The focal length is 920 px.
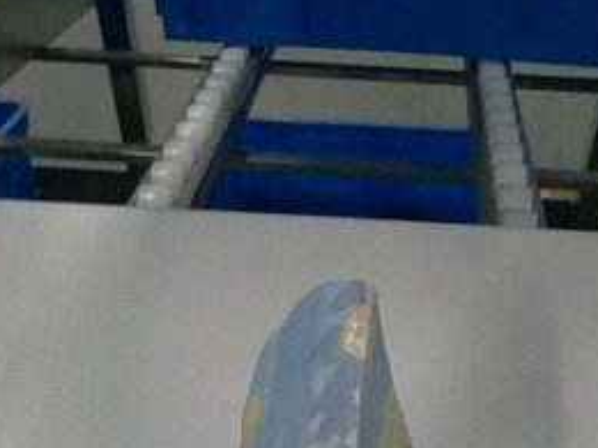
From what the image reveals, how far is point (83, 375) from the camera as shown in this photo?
0.372 metres

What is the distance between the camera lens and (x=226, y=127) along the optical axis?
72.5 centimetres

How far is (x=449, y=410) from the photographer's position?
1.141ft

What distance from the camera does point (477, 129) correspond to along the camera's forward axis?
0.758 m

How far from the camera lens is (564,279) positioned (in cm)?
40.2

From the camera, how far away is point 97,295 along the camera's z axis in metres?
0.408

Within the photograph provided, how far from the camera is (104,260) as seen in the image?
0.425 m

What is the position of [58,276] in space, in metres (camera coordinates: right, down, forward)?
(-0.106, 0.024, 0.418)

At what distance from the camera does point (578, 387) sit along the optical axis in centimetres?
35.3

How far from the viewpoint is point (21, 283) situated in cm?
41.6

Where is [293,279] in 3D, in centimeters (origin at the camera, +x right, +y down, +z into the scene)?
(-0.2, 2.5, 41.1)
